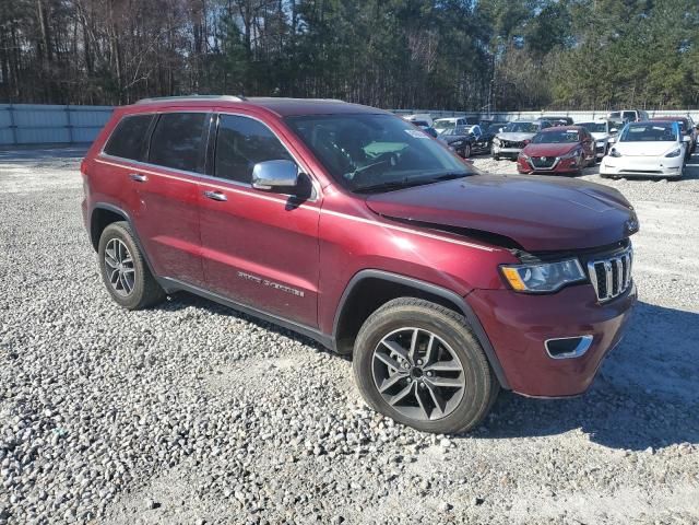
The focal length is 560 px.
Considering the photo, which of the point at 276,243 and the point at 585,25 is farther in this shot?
the point at 585,25

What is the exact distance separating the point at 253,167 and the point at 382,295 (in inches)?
46.7

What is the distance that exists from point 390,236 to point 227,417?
148cm

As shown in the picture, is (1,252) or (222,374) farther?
(1,252)

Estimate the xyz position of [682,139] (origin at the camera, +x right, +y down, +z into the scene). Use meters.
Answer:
(8.90, -3.29, 15.11)

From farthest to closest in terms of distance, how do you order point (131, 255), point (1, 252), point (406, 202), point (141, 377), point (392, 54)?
point (392, 54) > point (1, 252) > point (131, 255) > point (141, 377) > point (406, 202)

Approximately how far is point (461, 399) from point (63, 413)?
2373 millimetres

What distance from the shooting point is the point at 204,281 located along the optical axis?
4.25m

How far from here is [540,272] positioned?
2793mm

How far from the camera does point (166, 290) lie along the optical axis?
4.74m

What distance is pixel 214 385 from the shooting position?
12.4ft

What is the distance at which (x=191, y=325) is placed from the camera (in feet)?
15.6

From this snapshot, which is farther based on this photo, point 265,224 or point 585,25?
point 585,25

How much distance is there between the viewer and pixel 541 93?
7544 cm

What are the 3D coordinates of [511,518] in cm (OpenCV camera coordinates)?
(75, 118, 260)

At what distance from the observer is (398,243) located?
119 inches

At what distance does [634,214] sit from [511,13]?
284 feet

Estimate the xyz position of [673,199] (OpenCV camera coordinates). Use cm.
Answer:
(661, -128, 1152)

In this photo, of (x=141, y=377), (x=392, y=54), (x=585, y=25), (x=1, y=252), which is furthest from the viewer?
(x=585, y=25)

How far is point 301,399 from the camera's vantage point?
3613 millimetres

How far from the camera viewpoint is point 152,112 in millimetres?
4730

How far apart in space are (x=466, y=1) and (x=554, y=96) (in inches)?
727

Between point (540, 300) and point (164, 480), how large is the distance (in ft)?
6.82
